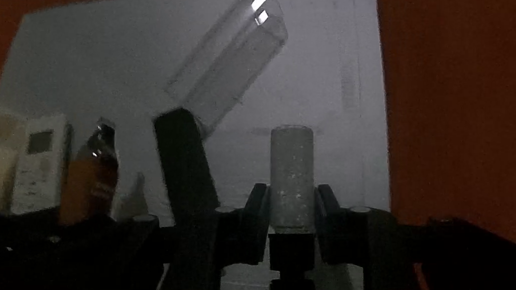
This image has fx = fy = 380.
- Need to know the nearer one: the pale grey cylinder located at 299,201 or the white air-conditioner remote.
(A) the pale grey cylinder (B) the white air-conditioner remote
- A
- the pale grey cylinder located at 299,201, width
- 0.015 m
- I'd like to know the distance between the white air-conditioner remote located at 43,153 and the pale grey cylinder located at 299,201.
(A) 0.100 m (B) 0.213 m
- B
